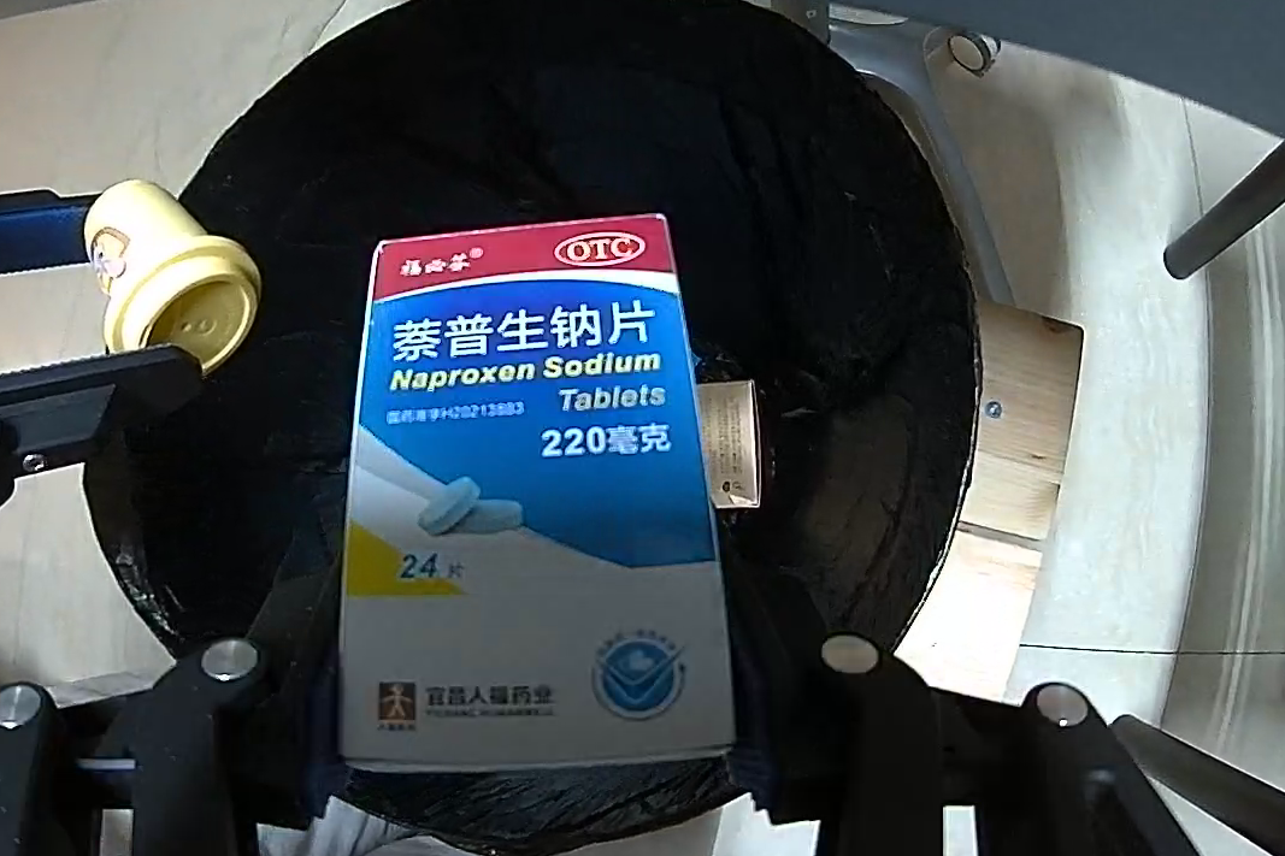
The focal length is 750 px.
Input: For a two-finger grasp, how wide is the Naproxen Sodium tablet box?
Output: 3.9 cm
